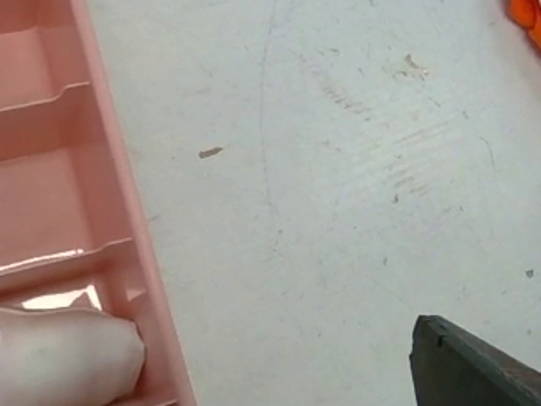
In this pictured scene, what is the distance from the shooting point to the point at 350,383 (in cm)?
34.8

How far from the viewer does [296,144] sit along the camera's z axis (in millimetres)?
368

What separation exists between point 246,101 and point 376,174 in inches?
3.06

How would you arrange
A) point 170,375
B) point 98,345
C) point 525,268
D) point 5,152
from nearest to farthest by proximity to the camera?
point 170,375 < point 98,345 < point 5,152 < point 525,268

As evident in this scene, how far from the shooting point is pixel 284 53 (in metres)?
0.377

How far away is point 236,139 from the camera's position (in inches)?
14.12

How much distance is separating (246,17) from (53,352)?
7.92 inches

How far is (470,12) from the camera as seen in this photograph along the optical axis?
0.419 m

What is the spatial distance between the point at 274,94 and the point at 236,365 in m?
0.138

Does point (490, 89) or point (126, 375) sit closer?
point (126, 375)

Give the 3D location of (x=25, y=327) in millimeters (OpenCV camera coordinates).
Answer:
(-94, 48, 266)

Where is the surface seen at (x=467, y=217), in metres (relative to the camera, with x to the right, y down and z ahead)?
(0.105, 0.008, 0.389)

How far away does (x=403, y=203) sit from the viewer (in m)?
0.379

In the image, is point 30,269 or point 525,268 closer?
point 30,269

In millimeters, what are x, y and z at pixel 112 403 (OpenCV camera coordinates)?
(-64, 81, 279)

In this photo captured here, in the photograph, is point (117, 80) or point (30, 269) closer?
point (30, 269)

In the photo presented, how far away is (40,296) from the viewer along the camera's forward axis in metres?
0.304

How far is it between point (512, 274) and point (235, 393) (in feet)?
0.543

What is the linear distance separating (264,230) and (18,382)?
14.3cm

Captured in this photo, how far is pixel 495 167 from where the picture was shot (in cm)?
40.2

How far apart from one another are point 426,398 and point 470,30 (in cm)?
32.0

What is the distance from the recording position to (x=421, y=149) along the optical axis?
38.9 centimetres

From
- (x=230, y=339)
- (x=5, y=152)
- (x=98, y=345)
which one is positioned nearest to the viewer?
(x=98, y=345)
